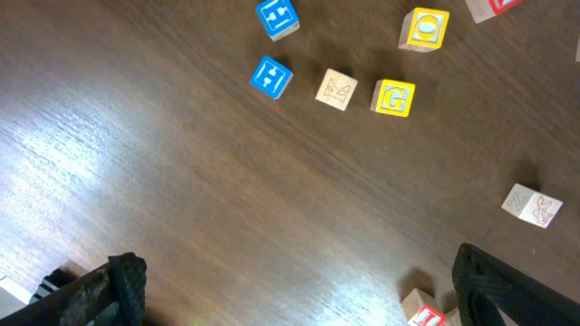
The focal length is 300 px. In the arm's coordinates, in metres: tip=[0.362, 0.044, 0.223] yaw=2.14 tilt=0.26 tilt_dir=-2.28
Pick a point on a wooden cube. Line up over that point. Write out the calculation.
Wooden cube: pixel (339, 85)
Where the gripper would land: (305, 150)
Error right in the image ≈ 0.030 m
Error up in the image ≈ 0.067 m
Image right, in the arm's axes = (cos(yaw), sin(yaw)) = (cos(2.14), sin(2.14)) = (-0.539, 0.842)
Image up, in the arm's axes = (-sin(yaw), cos(yaw)) = (-0.842, -0.539)
Move = error right × image right + error up × image up = 0.030 × (-0.539, 0.842) + 0.067 × (-0.842, -0.539) = (-0.073, -0.011) m
Goal = tip + move = (0.362, 0.044) + (-0.073, -0.011) = (0.289, 0.033) m
Length of the move = √((-0.073)² + (-0.011)²) = 0.074 m
Lined up before the move (within 0.02 m)? 0.074 ≥ 0.02, so no
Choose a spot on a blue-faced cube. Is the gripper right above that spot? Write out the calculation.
Blue-faced cube: pixel (273, 75)
Where the gripper would land: (305, 150)
Error right in the image ≈ -0.032 m
Error up in the image ≈ 0.076 m
Image right, in the arm's axes = (cos(yaw), sin(yaw)) = (cos(2.14), sin(2.14)) = (-0.539, 0.842)
Image up, in the arm's axes = (-sin(yaw), cos(yaw)) = (-0.842, -0.539)
Move = error right × image right + error up × image up = -0.032 × (-0.539, 0.842) + 0.076 × (-0.842, -0.539) = (-0.047, -0.068) m
Goal = tip + move = (0.362, 0.044) + (-0.047, -0.068) = (0.315, -0.024) m
Length of the move = √((-0.047)² + (-0.068)²) = 0.083 m
Lined up (within 0.02 m)? 0.083 ≥ 0.02, so no
